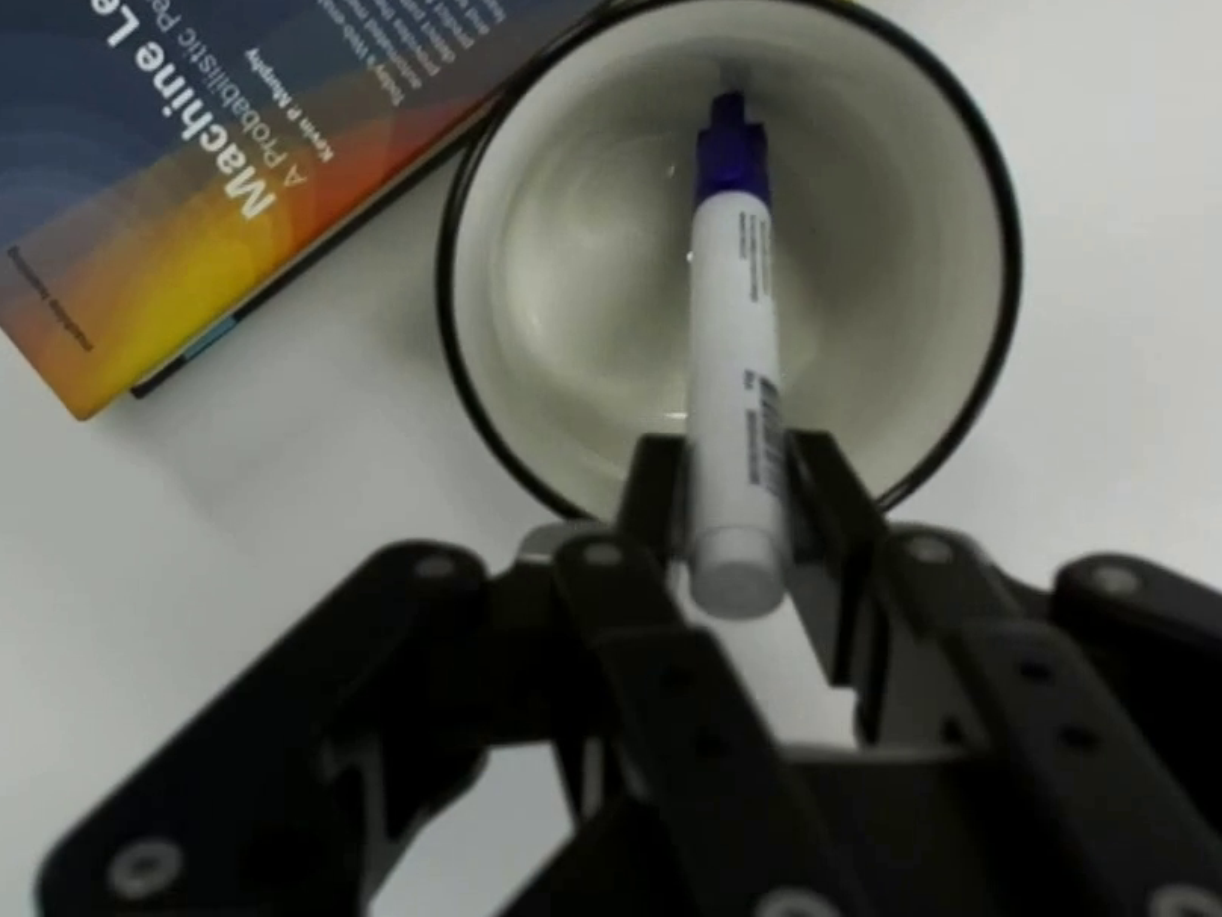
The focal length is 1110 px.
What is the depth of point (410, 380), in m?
0.271
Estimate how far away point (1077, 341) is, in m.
0.270
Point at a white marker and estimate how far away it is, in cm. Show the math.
Pixel: (734, 310)
Endpoints: (689, 355), (779, 352)
Size in the image = sqrt((779 - 689)**2 + (355 - 352)**2) = 90 px
Physical size ~ 1.4 cm
Depth = focal length * physical size / size in the image = 1110 * 1.4 / 90 = 17.3 cm
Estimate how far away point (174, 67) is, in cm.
21.8
